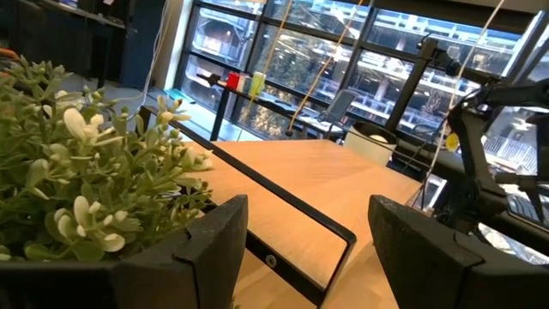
Input: is the surface at <202, 93> nearer to camera compared to the surface at <291, 169>
Output: no
Input: Tell me how far it is between the surface at <202, 93> and the surface at <230, 56>. Give it in meters. No need to be exact.
Output: 0.7
Input: Compared with the surface at <368, 273>, is the surface at <230, 56> closer to the camera?
Output: no
